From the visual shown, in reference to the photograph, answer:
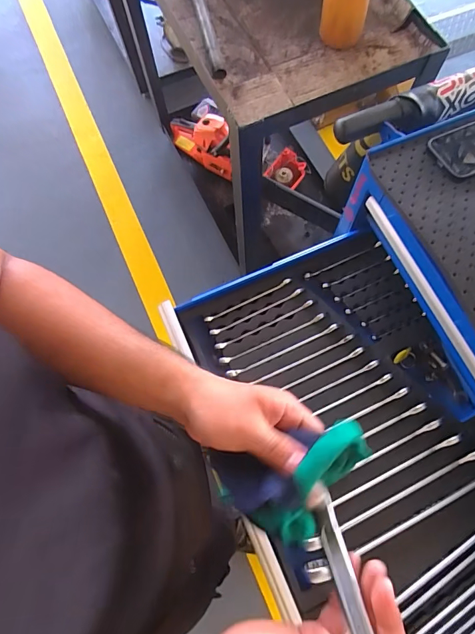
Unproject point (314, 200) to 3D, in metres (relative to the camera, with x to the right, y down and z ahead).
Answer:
(0.286, -0.428, 1.427)

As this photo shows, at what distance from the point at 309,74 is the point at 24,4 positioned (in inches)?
82.67

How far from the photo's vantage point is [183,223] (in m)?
1.807

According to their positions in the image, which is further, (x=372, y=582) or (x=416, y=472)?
(x=416, y=472)

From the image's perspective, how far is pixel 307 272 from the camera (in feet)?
2.151

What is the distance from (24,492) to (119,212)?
1.622m

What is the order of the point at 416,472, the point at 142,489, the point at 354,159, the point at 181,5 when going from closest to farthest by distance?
1. the point at 142,489
2. the point at 416,472
3. the point at 354,159
4. the point at 181,5

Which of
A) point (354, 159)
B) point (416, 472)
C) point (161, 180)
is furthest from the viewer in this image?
point (161, 180)

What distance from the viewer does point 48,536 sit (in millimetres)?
263

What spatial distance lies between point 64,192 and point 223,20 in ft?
4.149

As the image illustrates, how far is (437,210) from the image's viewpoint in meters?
0.481

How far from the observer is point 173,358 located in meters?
0.378

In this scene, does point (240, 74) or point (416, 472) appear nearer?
point (416, 472)

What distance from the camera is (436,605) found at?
1.692 feet

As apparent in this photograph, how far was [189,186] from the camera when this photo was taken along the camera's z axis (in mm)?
1706

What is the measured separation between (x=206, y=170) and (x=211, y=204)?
13.7cm

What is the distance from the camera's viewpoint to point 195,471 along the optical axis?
624 millimetres

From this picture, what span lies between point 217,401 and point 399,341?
1.268 feet

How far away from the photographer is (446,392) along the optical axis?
610mm

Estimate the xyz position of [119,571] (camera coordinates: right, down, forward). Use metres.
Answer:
(-0.085, 0.186, 0.319)

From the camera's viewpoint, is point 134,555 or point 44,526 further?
point 134,555

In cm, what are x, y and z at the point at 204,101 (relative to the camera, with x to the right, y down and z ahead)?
(-12.2, -86.2, 158.5)

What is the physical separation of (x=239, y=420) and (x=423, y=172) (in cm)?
40.7
